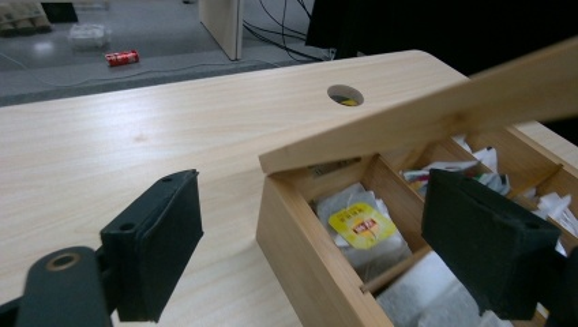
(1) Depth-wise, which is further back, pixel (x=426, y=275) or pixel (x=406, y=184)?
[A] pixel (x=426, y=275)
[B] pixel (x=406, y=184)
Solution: B
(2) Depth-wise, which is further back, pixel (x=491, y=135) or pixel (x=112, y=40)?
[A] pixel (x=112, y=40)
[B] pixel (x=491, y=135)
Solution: A
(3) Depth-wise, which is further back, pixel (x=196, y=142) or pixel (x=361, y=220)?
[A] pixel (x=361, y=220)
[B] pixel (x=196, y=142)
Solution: B
